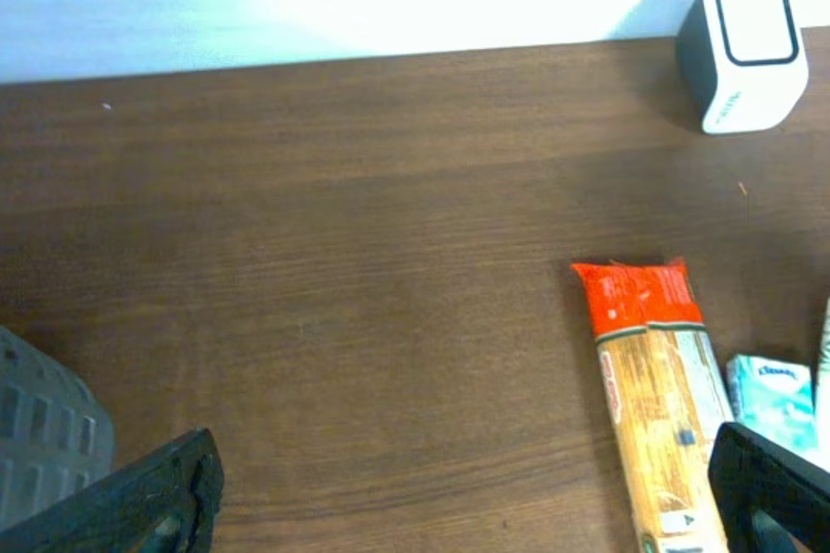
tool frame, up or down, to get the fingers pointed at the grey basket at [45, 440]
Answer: Down.
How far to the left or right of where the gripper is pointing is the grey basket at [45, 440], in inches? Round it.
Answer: Left: 8 inches.
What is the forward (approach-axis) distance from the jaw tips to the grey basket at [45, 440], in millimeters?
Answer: 117 millimeters.
